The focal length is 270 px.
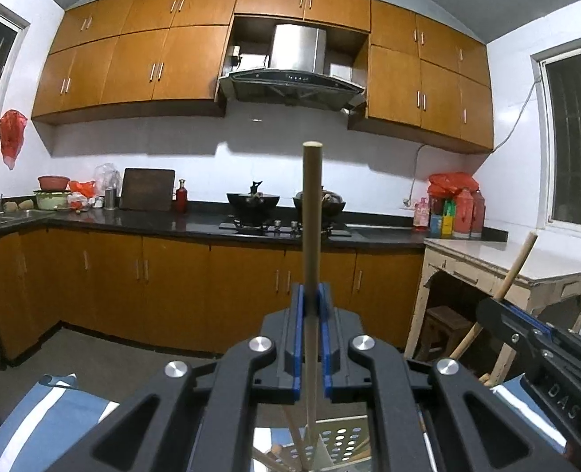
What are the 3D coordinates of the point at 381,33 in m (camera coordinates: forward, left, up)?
(1.381, -0.588, 1.364)

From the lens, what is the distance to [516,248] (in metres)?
1.19

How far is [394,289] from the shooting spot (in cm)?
146.4

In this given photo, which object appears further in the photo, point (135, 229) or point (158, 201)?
point (158, 201)

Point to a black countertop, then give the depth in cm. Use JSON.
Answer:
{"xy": [157, 223], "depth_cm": 139.0}

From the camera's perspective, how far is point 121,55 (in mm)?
1247

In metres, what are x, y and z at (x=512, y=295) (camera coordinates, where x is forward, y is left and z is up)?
(0.721, -0.789, -0.226)

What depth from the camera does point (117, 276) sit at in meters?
1.30

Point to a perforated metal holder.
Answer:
[334,467]

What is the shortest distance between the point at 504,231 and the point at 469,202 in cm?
36.0

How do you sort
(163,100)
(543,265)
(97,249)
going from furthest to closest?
(163,100), (97,249), (543,265)

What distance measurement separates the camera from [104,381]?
1.02 m

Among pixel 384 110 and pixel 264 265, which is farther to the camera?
pixel 384 110

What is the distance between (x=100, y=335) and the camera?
4.553ft

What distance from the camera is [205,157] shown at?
178.9cm

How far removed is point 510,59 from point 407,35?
34.71 inches

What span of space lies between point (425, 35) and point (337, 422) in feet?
7.28

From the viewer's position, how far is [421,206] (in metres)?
1.90

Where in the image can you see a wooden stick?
(312,219)

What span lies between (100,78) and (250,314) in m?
1.81
